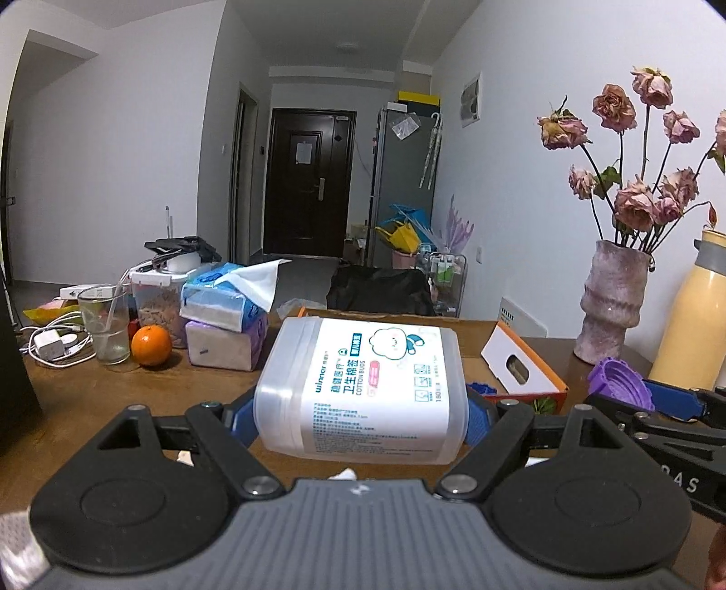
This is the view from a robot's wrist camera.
[request] Work out how far point (376, 470) is from the camera's viewpoint. Measure in feet.
[reply] 1.0 ft
[request] Next, the distance between point (376, 470) and point (101, 262). Measure in feet.
[reply] 10.7 ft
[request] Between point (100, 254) and point (624, 330), what's the distance? Measure in feet.
[reply] 11.5 ft
